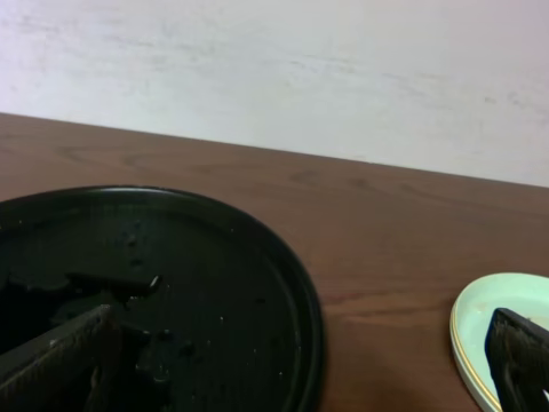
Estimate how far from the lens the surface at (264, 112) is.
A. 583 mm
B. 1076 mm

A

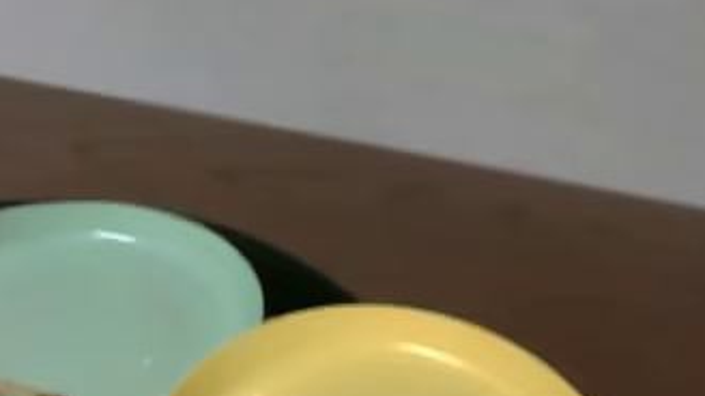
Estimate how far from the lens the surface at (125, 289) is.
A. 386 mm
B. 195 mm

A

